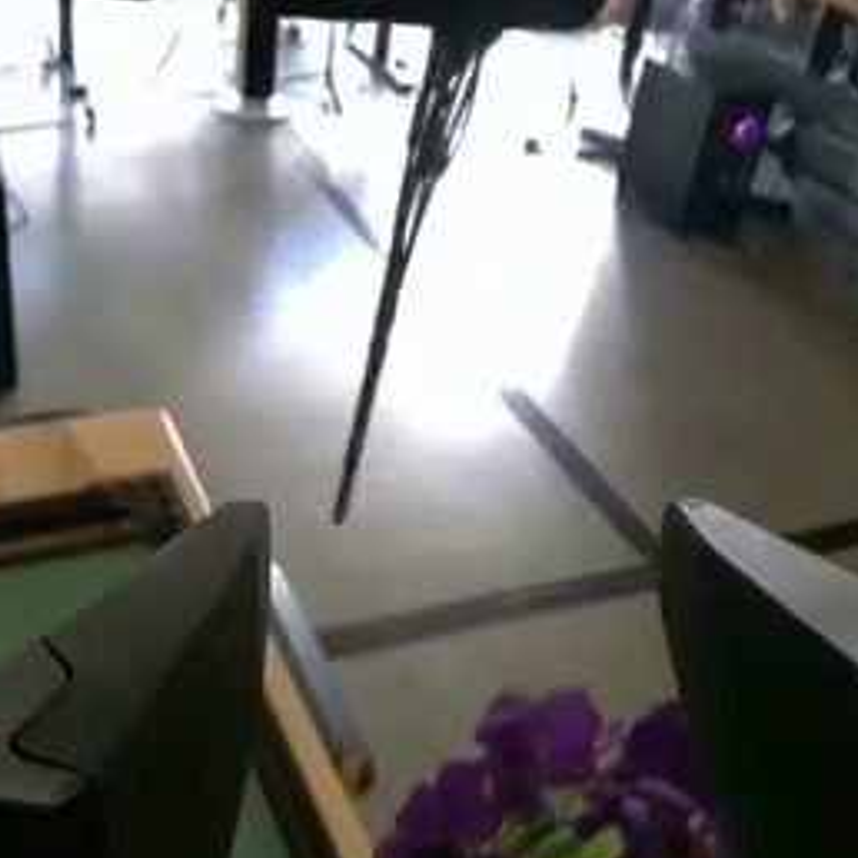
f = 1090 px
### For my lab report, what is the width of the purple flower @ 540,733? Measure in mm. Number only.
24

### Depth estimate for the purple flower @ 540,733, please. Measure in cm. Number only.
22.1

